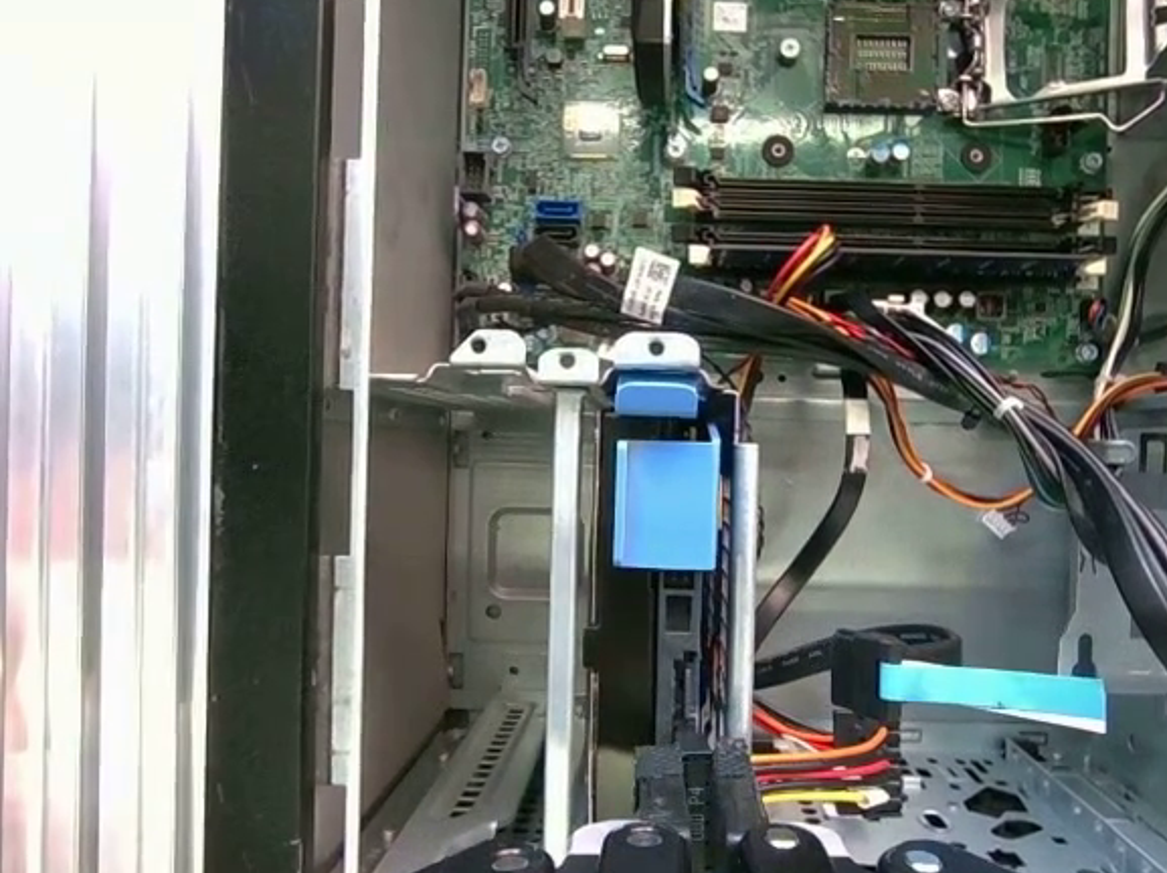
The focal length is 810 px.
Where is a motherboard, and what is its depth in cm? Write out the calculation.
Location: (698, 110)
Edges: (462, 164), (1105, 164)
Size in pixels = 1105 − 462 = 643 px
Physical size ≈ 24.2 cm
Distance from the camera = focal length × physical size ÷ size in pixels = 810 × 24.2 ÷ 643 = 30.5 cm
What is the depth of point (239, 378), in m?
0.147
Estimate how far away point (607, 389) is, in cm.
16.7
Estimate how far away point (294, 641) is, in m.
0.148
